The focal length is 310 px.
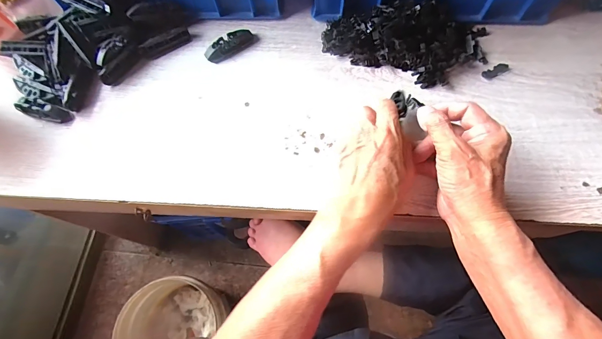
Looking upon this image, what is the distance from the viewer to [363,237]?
30.0cm

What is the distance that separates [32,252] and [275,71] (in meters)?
1.217

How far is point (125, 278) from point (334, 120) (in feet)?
3.371

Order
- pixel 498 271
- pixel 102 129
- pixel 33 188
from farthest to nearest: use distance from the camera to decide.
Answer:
pixel 102 129 > pixel 33 188 > pixel 498 271

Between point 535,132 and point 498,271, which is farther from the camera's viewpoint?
point 535,132

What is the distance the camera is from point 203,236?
1.031m

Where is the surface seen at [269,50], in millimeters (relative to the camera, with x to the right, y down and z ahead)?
(-45, -169, 446)

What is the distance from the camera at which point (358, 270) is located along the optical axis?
0.502 meters

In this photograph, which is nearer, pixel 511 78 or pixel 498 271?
pixel 498 271

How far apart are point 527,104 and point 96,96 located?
56.3 cm

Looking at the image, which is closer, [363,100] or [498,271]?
[498,271]

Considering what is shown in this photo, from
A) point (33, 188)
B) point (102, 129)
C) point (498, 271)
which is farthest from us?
point (102, 129)

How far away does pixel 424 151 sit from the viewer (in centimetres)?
34.3

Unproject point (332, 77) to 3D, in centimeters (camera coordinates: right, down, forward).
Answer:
(4.3, -12.4, 42.5)

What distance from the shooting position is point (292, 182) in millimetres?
371

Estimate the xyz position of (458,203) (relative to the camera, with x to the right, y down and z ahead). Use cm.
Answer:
(14.5, 3.1, 28.9)

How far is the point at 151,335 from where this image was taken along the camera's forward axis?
891 mm

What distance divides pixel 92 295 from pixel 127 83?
0.978m

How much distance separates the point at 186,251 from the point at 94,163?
755mm

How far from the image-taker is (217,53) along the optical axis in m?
0.430

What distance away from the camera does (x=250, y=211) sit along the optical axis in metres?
0.362

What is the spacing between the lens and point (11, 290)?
1.047m

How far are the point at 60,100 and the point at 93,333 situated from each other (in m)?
0.945
